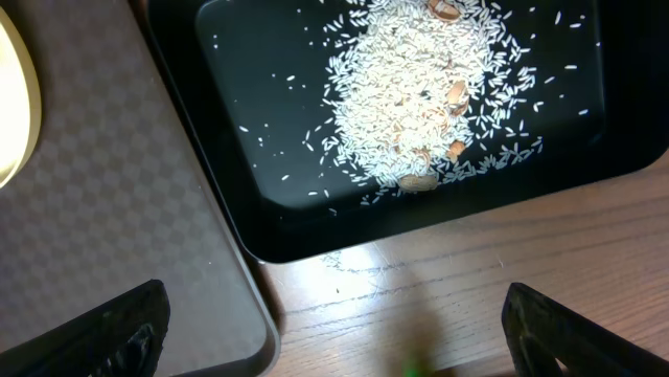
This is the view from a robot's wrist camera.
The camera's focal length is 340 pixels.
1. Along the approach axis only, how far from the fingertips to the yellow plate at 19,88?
It's 169 mm.
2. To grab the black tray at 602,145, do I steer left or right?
I'm going with right.
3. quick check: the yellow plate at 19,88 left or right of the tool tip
Left for the yellow plate at 19,88.
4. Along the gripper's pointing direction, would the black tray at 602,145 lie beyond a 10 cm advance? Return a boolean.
True
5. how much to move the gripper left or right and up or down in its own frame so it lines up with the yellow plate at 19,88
The gripper should go 220 mm to the left and 36 mm up.
